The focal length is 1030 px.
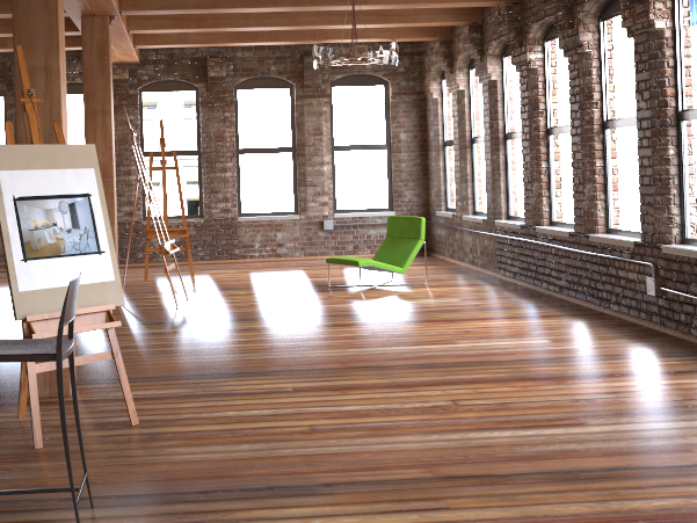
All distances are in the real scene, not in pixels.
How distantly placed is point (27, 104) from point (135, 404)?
6.25 feet

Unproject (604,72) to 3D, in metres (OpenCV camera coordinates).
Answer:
(2.38, -1.76, 9.68)

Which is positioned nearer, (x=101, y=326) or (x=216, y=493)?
(x=216, y=493)

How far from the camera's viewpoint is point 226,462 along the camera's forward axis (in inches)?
195

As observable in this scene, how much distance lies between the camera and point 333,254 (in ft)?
52.4

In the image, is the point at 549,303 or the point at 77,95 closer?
the point at 549,303

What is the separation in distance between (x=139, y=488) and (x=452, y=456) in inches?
58.2

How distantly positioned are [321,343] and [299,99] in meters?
8.14

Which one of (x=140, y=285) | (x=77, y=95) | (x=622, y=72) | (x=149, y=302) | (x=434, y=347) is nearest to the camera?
(x=434, y=347)

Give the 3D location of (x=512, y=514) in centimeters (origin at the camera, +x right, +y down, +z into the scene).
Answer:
(63, 98, 420)

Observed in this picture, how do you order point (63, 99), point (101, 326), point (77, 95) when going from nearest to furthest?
point (101, 326), point (63, 99), point (77, 95)

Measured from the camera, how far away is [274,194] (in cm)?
1592

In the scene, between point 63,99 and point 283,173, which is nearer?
point 63,99

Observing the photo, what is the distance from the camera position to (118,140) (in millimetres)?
15308

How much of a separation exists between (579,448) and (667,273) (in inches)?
141

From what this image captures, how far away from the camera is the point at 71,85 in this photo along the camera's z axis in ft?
50.1

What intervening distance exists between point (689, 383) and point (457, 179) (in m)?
8.06

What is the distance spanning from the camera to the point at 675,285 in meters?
8.23

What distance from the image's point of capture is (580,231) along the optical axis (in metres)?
10.1

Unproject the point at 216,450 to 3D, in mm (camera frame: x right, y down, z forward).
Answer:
(-657, 932, 5156)

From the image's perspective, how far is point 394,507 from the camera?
14.1 feet

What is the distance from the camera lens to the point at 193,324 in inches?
370

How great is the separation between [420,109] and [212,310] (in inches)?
269
